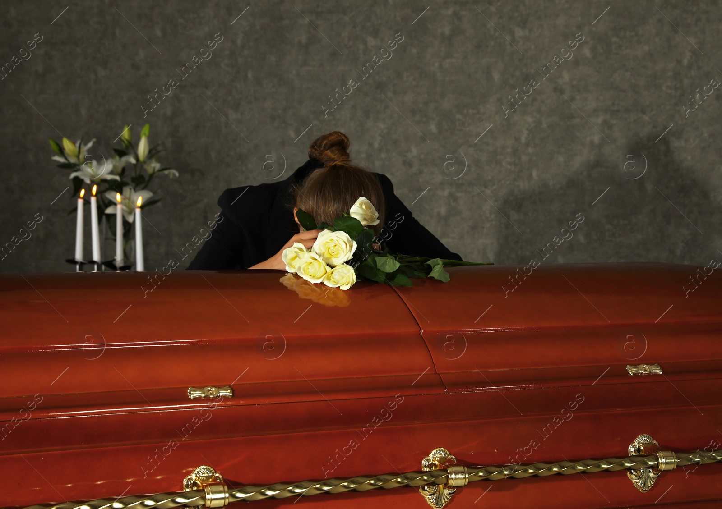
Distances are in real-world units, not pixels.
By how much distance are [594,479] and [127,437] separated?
2.39 ft

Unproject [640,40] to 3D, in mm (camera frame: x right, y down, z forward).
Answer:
(1566, -1203, 3270)

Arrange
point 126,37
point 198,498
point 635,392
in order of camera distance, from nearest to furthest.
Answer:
point 198,498, point 635,392, point 126,37

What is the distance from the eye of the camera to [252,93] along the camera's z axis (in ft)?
10.4

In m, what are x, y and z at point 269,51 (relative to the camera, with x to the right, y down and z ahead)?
(-0.50, -1.11, 3.17)

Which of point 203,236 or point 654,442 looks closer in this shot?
point 654,442

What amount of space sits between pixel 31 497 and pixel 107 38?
2871mm

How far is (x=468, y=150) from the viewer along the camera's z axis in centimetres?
332

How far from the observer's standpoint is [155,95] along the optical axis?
312 centimetres

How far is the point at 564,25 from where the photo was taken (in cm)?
325

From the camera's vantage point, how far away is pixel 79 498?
0.77 metres

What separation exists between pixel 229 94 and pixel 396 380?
2644 mm

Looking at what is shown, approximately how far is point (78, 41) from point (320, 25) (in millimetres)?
1271

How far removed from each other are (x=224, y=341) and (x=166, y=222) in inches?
100

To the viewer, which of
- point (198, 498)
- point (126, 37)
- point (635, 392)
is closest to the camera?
point (198, 498)

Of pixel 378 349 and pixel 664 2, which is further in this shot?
pixel 664 2

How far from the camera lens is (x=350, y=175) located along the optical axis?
1.50 meters

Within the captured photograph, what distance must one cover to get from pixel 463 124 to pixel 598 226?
99 centimetres

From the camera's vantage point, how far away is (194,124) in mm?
3162

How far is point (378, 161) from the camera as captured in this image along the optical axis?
3.31 m

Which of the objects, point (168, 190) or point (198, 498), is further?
point (168, 190)

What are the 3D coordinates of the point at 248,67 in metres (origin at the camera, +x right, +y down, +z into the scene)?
(-0.61, -1.02, 3.17)

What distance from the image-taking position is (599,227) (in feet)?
11.1
